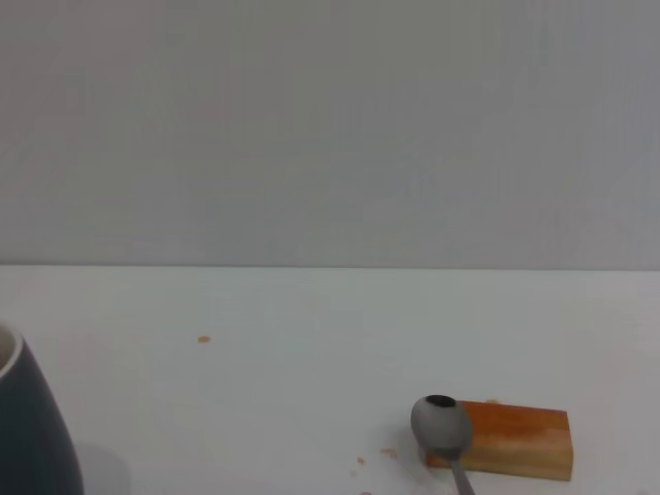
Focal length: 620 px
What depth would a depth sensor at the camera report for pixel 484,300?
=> 42.4 centimetres
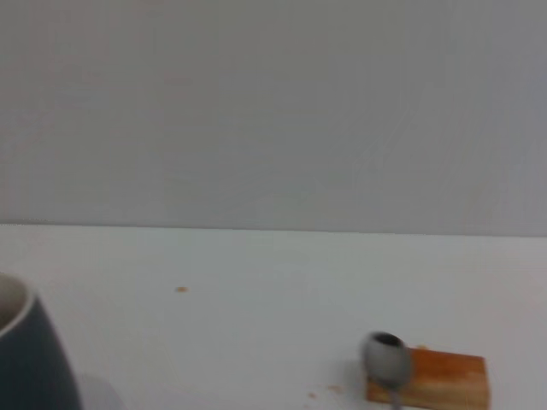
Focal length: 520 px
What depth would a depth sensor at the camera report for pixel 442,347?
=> 31.8 centimetres
